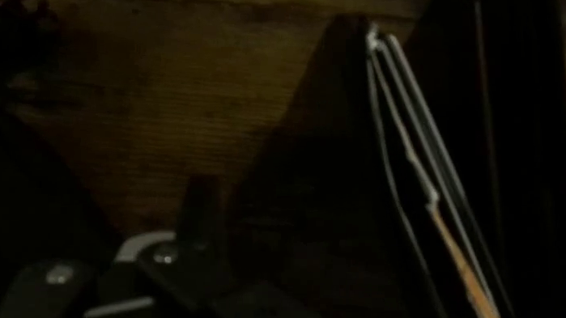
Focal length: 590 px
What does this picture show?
It is a dim, blurry close-up of a brown wooden surface, with dark gripper parts at the lower left and a thin, layered object with pale edges on the right.

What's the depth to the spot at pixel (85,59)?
22.3cm

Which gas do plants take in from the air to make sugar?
Carbon dioxide

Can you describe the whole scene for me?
The scene is very dark and out of focus, with brown wood grain showing in the background. Dark mechanical parts with shiny fasteners and pale grey pieces reach in at the lower left. On the right, a thin object with several pale edges and a tan strip stands out against deep shadow.

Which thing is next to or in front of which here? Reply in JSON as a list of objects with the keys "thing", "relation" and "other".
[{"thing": "dark gripper parts", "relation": "in front of", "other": "wooden surface"}, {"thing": "thin layered object with pale edges", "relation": "to the right of", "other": "dark gripper parts"}]

